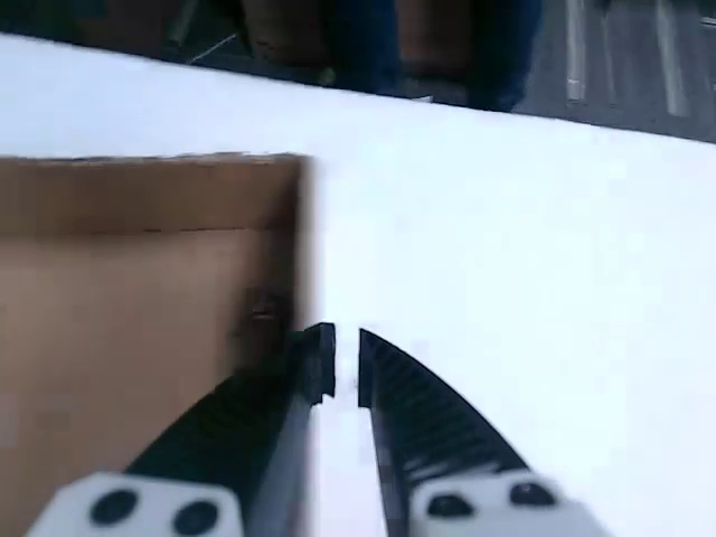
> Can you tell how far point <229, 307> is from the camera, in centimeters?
about 21.1 cm
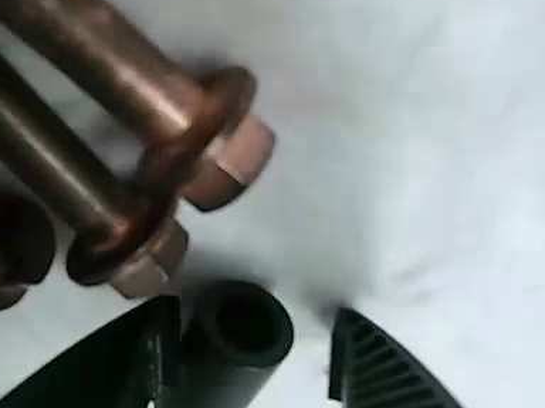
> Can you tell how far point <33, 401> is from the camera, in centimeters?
about 9.5 cm
